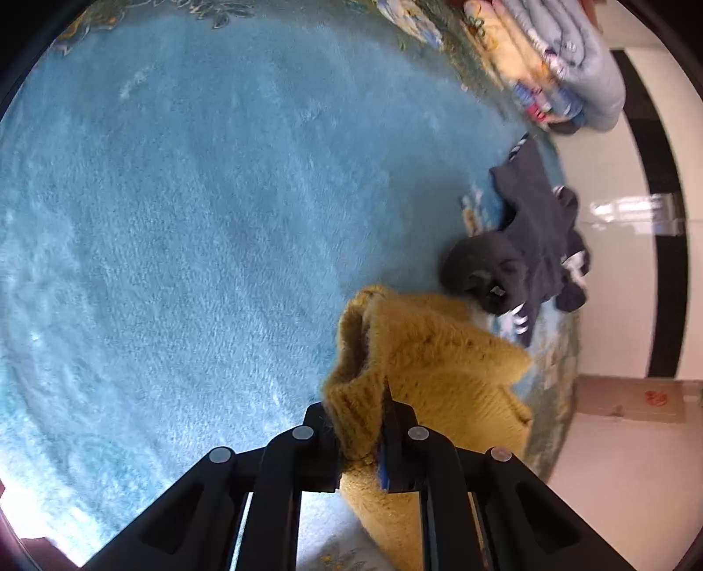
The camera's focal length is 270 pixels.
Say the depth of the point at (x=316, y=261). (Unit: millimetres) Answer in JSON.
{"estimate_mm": 144}
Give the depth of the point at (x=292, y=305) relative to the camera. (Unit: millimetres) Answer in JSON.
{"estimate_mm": 135}
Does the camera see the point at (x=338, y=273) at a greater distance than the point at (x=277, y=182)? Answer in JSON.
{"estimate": true}
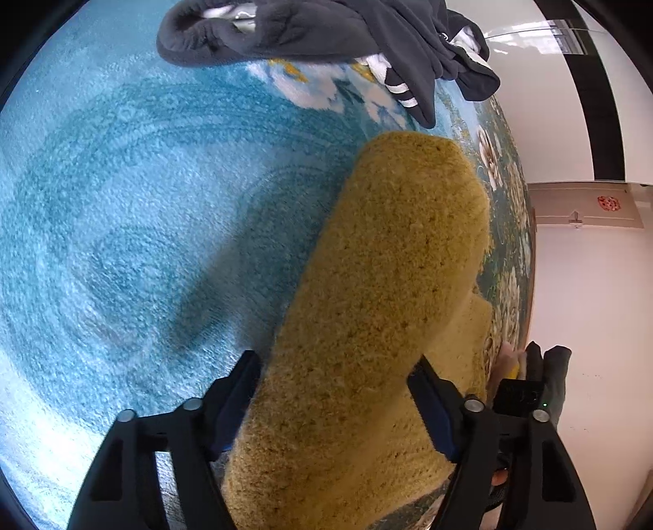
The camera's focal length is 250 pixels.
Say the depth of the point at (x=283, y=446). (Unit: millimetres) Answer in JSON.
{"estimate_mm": 87}
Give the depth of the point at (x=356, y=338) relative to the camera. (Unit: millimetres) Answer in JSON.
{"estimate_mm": 96}
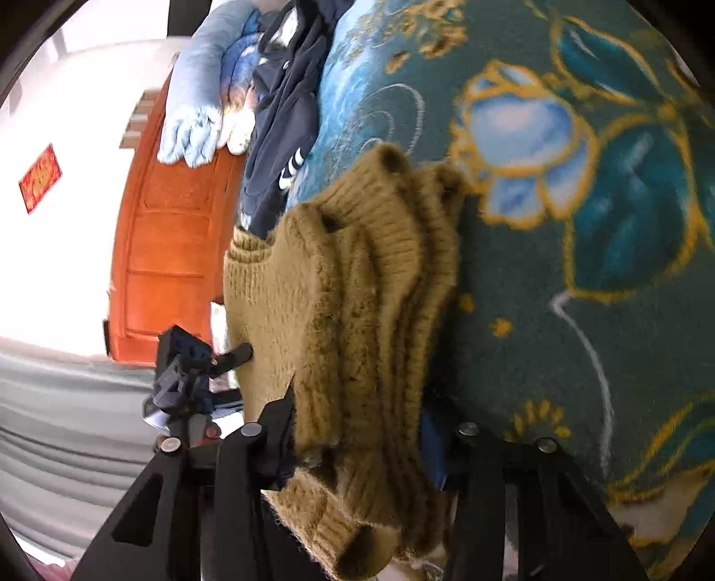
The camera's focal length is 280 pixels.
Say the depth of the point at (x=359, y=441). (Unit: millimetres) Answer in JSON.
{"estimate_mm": 89}
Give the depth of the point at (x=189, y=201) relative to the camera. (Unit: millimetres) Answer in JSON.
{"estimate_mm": 981}
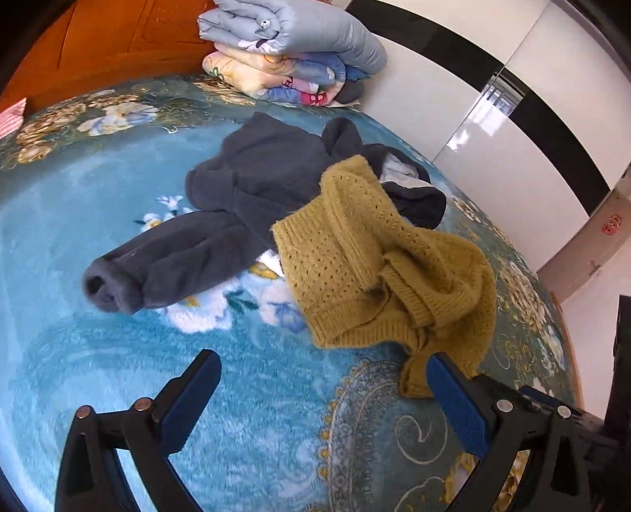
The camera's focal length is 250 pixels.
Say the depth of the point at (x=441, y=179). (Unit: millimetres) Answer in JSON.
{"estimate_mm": 966}
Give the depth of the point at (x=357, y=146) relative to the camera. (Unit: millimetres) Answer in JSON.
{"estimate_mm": 427}
